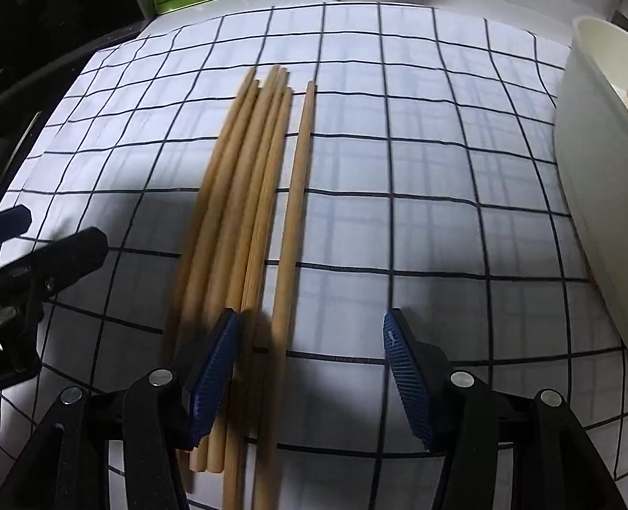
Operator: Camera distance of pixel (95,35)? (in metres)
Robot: 0.284 m
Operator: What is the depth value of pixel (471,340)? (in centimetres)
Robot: 12.0 cm
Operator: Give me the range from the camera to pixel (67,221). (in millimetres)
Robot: 165 mm
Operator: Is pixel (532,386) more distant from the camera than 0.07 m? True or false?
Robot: true
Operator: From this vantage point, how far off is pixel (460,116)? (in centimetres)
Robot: 16.8 cm
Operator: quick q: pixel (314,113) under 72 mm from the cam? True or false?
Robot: false
